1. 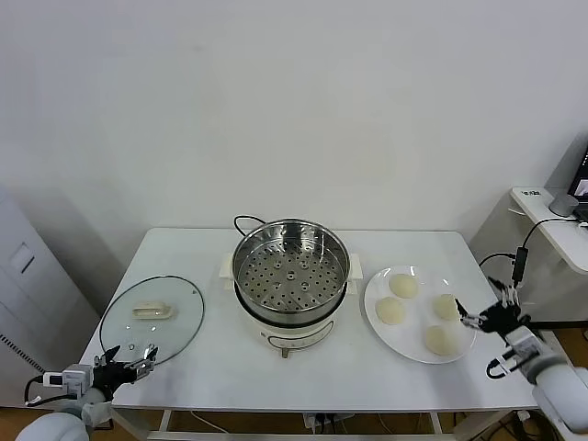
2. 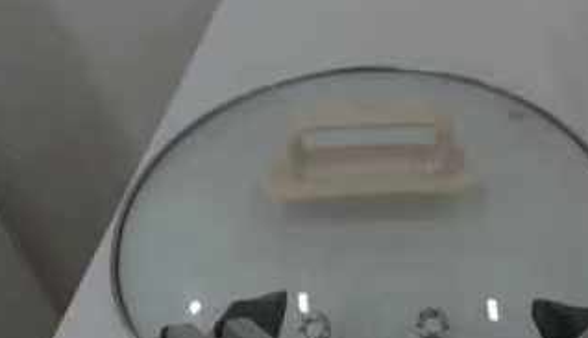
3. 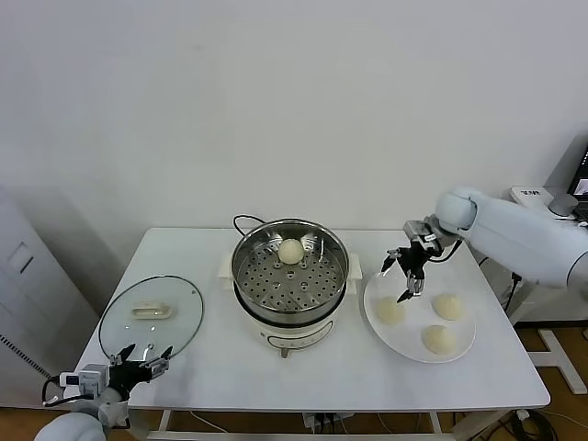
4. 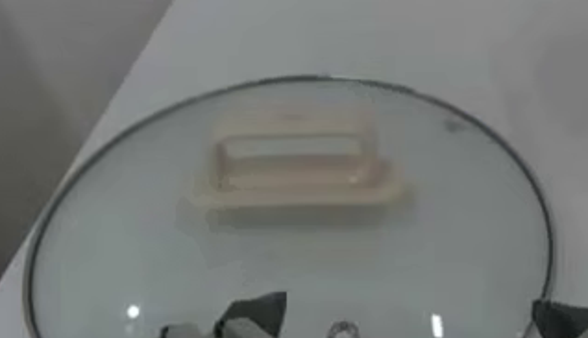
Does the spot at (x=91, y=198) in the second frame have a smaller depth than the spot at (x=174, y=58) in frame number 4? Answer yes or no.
No.
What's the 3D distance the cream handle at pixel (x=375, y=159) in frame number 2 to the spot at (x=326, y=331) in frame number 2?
9.4 centimetres.
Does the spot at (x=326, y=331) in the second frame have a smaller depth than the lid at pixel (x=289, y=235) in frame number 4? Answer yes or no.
Yes.
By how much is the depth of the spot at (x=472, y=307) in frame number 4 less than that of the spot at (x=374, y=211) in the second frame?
5.0 centimetres.
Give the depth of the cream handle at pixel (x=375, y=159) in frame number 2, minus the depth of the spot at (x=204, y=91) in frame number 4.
-13.6 centimetres.
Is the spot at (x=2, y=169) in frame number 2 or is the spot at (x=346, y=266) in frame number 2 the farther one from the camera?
The spot at (x=2, y=169) in frame number 2.
